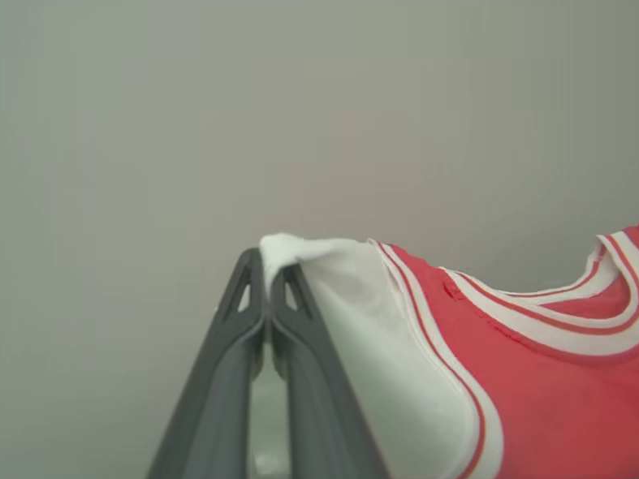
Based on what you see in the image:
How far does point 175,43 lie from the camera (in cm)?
28.9

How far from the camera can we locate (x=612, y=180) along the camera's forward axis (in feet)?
1.783

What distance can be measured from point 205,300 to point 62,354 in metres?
0.148

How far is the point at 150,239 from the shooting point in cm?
33.8

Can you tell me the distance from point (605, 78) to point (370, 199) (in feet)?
0.983

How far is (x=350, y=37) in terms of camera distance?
0.343m

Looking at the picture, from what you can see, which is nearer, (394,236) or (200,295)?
(200,295)

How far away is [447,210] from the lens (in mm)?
456

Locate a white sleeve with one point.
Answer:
[374, 344]

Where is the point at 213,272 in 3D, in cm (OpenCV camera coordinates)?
(-10.2, 3.2, 37.3)

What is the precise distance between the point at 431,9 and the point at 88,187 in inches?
13.26

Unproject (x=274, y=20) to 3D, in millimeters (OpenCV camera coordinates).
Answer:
(-36, -177, 313)

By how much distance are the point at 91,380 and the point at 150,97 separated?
28.4 cm

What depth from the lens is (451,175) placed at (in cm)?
44.0

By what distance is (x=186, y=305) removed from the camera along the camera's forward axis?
37.7cm

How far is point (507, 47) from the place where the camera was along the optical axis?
409 mm

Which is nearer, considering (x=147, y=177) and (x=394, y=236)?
(x=147, y=177)

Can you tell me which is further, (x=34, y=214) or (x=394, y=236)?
(x=394, y=236)
